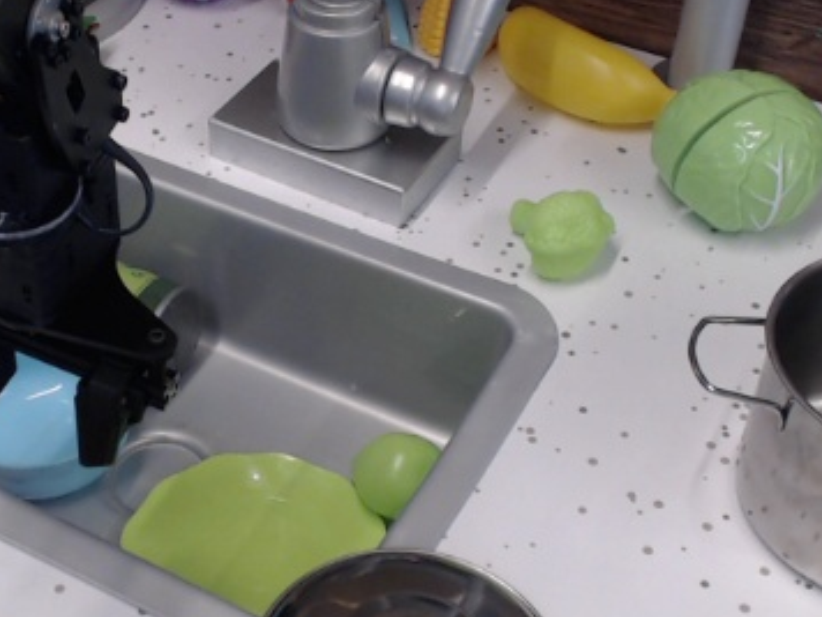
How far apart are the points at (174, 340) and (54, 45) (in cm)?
11.0
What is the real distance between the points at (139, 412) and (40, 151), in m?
0.126
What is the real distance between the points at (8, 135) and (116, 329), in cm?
8.0
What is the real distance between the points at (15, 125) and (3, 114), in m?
0.006
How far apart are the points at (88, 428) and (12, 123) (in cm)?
12.0
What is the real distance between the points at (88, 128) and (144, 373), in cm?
8.8
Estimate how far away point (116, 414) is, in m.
0.446
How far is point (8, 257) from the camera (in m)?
0.413
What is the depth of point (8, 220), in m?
0.397
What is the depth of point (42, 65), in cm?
35.1
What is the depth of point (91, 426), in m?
0.455
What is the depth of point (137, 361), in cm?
44.5
